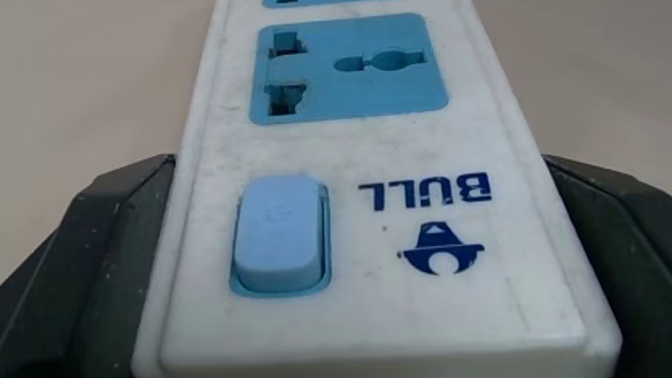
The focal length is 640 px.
Prompt: Hey, how wide's the blue switch at pixel 282,259?
Response: Approximately 0.4 inches.

